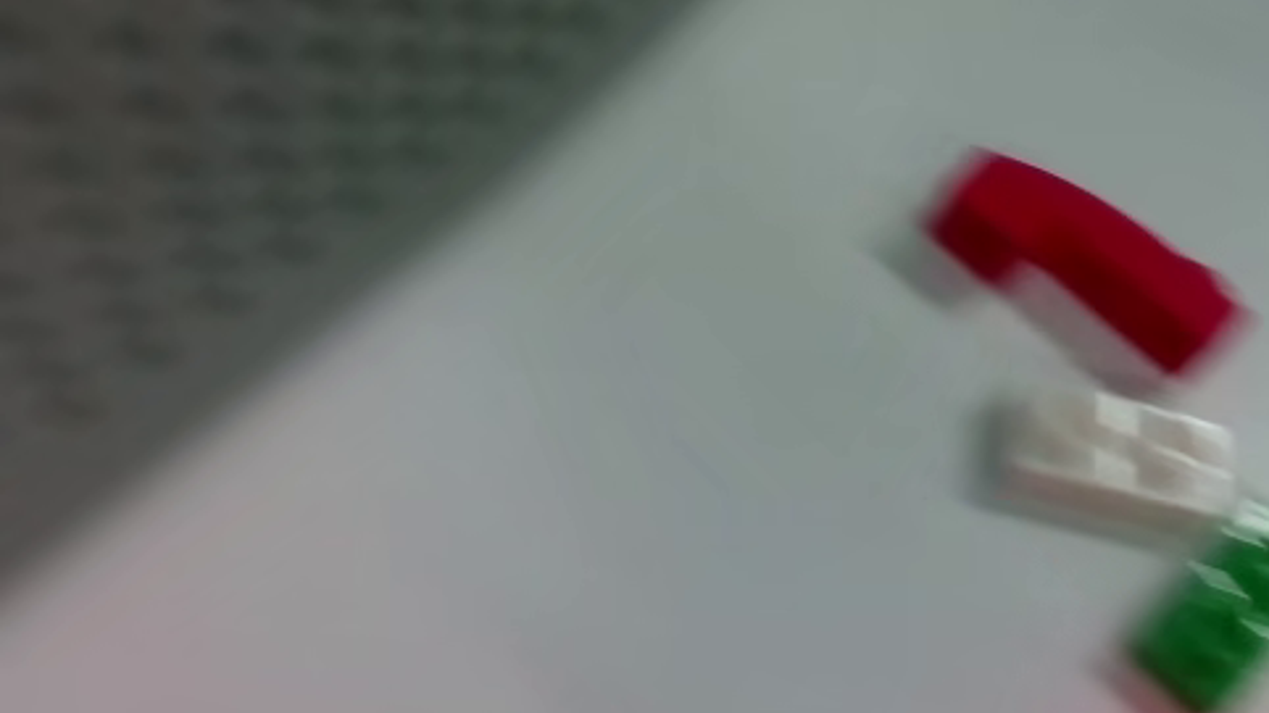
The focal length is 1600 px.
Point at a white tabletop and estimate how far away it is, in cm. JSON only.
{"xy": [527, 656], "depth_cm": 21.9}
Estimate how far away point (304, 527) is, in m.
0.221
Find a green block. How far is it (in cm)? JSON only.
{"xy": [1230, 611], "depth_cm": 23.3}
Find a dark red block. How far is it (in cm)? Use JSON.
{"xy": [1086, 267], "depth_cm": 25.4}
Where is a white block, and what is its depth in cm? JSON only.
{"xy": [1109, 456], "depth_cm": 23.8}
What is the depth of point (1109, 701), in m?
0.233
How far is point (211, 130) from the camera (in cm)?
16.3
